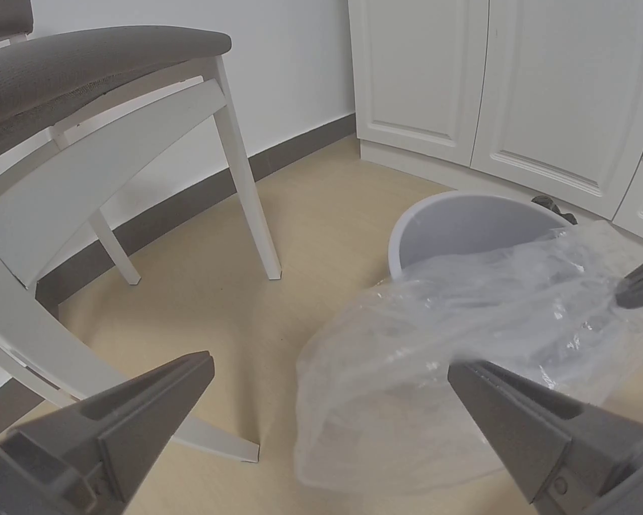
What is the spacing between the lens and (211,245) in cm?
64.7

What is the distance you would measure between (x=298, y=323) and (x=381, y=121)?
0.650 m

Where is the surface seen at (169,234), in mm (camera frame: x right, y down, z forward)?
(-447, -60, 702)

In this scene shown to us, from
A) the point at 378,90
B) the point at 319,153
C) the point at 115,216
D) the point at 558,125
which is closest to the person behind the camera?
the point at 558,125

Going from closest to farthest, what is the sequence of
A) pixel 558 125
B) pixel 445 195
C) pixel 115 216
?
pixel 445 195 → pixel 558 125 → pixel 115 216

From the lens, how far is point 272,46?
65.0 cm

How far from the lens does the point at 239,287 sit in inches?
21.04

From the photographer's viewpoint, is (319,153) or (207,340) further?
(319,153)

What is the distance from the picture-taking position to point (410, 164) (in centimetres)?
77.0

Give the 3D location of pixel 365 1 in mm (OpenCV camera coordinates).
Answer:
(117, -692, 502)

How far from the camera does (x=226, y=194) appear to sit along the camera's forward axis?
0.803 m

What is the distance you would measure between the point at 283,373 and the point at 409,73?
756mm

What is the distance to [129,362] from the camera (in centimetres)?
42.0

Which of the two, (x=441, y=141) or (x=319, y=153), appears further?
(x=319, y=153)

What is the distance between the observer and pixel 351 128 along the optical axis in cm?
108.0

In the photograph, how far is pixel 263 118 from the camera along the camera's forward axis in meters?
0.767

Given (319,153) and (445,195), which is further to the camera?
(319,153)

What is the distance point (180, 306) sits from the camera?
20.11 inches

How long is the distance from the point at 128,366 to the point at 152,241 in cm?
39.2

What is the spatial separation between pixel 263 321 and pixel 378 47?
2.480 ft

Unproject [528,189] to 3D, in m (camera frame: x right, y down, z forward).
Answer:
(0.530, -0.162, 0.537)

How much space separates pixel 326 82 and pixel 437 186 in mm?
584

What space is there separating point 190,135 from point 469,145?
0.762 m
